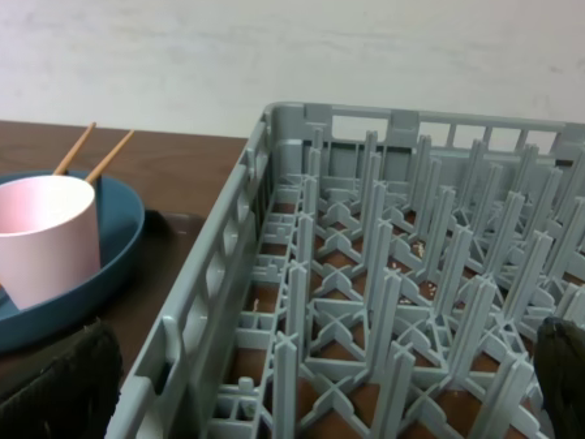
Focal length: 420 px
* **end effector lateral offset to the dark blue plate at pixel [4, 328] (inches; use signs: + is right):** -7.4
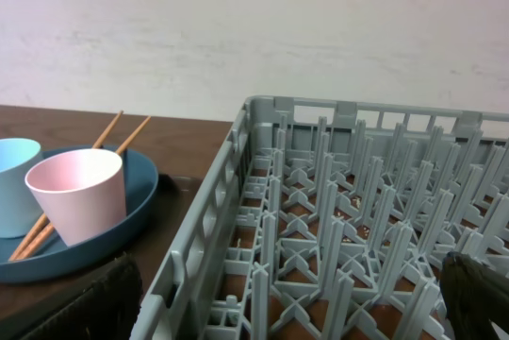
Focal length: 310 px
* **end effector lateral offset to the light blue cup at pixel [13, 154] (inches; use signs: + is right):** -11.1
